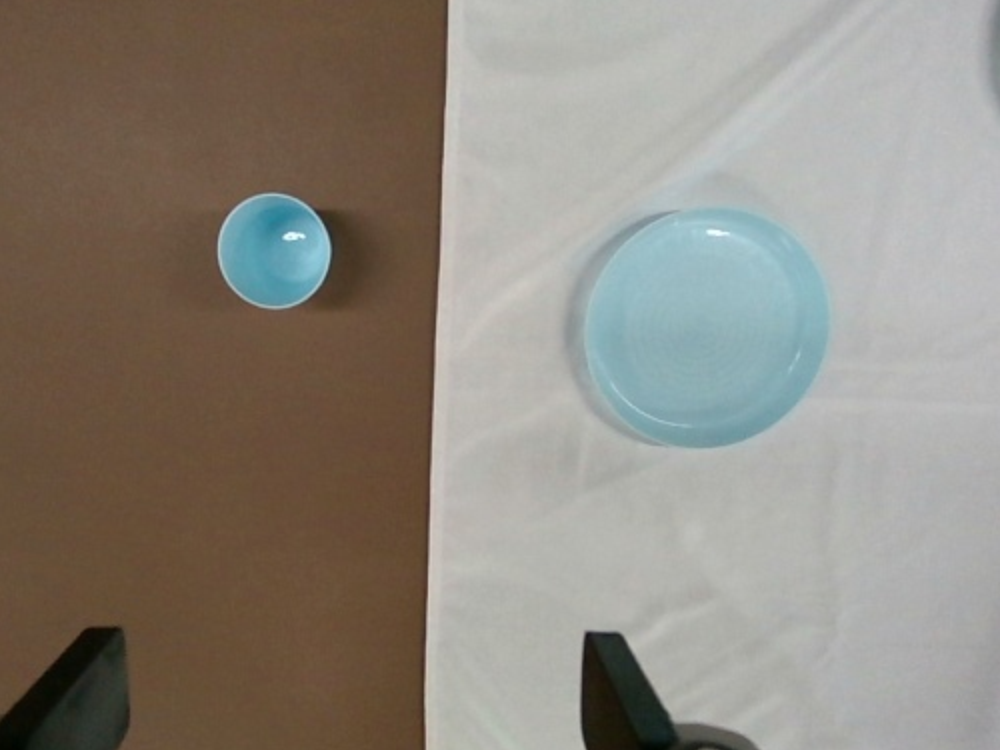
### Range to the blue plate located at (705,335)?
The depth is 59.6 centimetres.

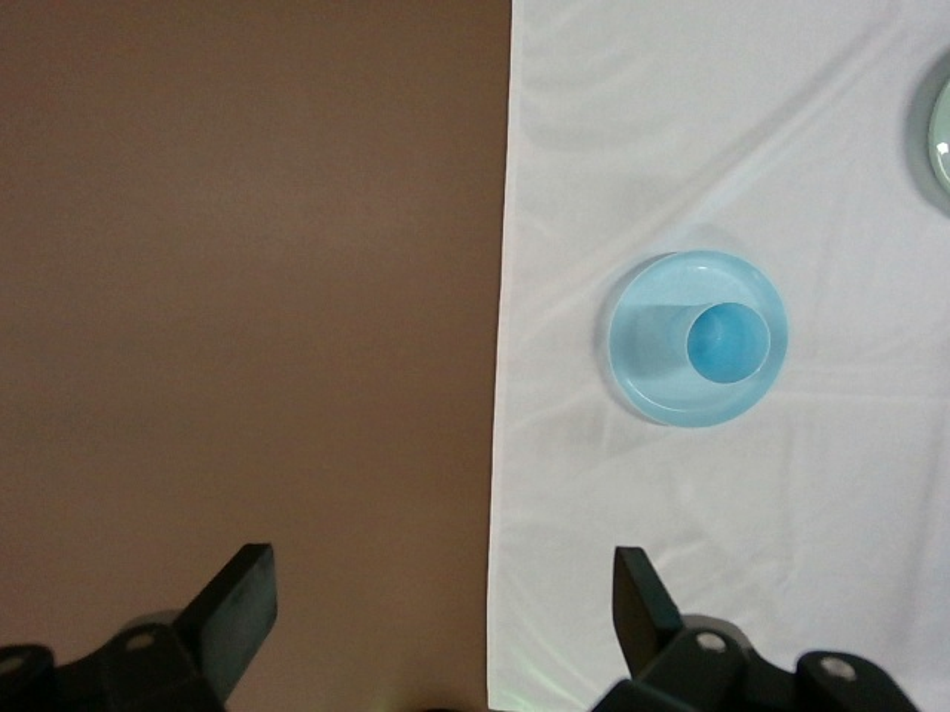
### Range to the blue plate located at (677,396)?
The depth is 60.8 centimetres.

